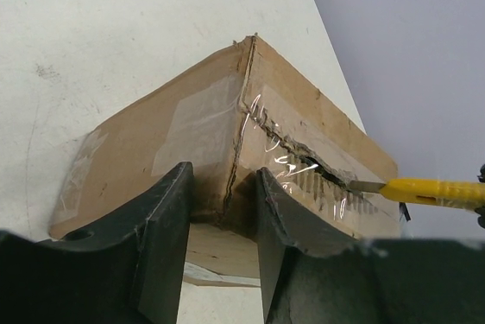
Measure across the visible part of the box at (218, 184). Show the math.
Physical size ≈ 13.2 cm
Endpoints: (186, 72), (245, 275)
Apparent size = √((245 − 186)² + (275 − 72)²) = 211 px
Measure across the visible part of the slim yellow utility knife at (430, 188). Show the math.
Physical size ≈ 1.3 cm
Endpoints: (429, 203), (431, 179)
Apparent size = √((431 − 429)² + (203 − 179)²) = 24 px
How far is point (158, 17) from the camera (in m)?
0.414
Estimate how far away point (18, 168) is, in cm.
27.1
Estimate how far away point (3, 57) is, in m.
0.281
